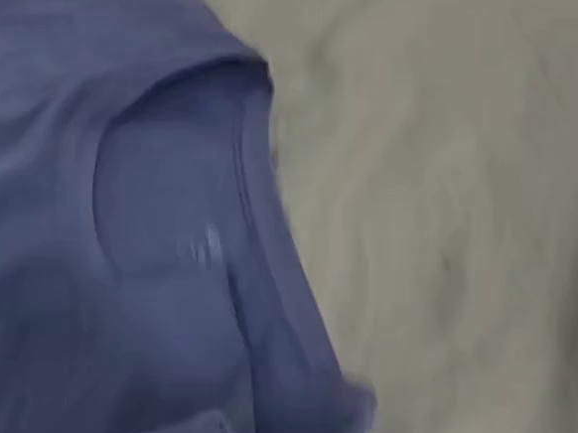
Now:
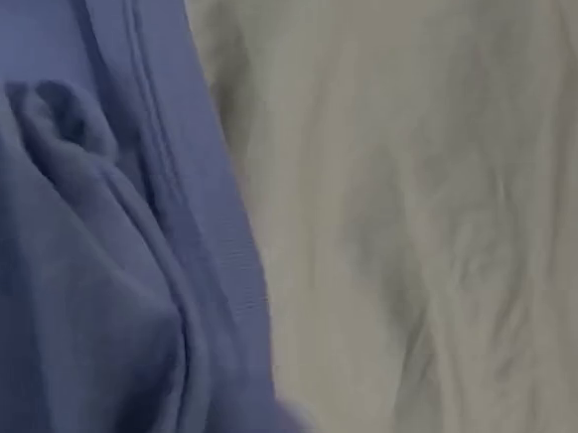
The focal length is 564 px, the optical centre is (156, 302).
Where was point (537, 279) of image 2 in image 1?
out of view
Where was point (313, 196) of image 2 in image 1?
out of view
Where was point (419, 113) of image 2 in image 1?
out of view
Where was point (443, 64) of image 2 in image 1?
[540, 407]
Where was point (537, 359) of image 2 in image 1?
out of view
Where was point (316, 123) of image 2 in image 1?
out of view
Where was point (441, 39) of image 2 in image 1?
[540, 382]
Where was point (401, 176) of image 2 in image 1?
out of view
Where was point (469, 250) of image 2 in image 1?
out of view
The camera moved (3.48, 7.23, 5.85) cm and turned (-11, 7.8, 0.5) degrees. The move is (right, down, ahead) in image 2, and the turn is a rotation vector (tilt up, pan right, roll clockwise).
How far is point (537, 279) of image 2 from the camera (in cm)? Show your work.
In image 1: out of view, so can't triangulate
Depth ~ 12.7 cm
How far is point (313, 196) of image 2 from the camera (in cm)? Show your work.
In image 1: out of view, so can't triangulate
Depth ~ 13.7 cm
